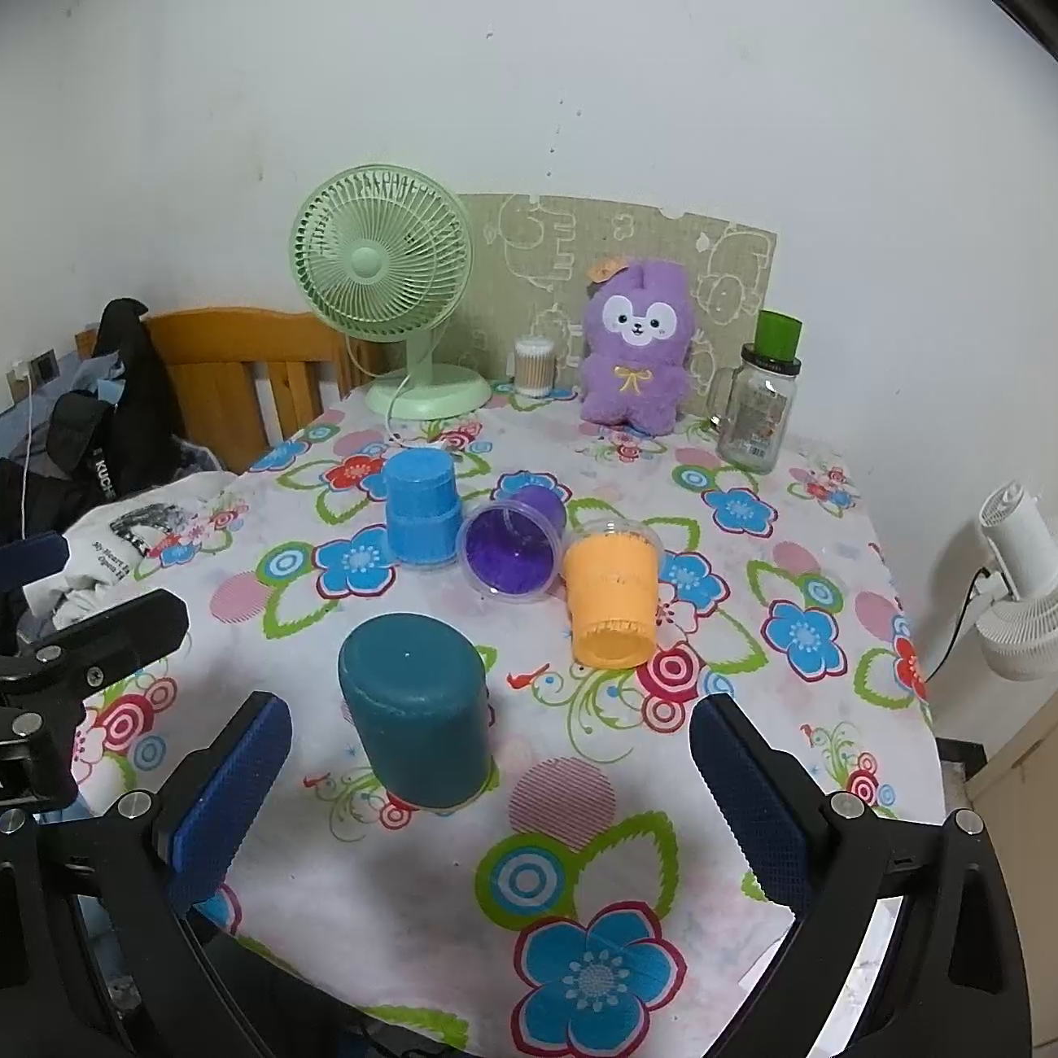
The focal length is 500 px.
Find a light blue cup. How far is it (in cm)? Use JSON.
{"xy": [420, 508], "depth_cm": 36.9}
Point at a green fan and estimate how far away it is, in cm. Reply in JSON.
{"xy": [382, 269], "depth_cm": 46.3}
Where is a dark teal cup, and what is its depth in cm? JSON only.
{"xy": [416, 708], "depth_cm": 18.4}
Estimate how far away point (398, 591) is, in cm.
38.4
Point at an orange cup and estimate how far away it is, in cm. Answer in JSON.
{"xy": [612, 598], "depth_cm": 30.1}
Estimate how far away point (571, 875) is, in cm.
22.0
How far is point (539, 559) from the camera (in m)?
0.391
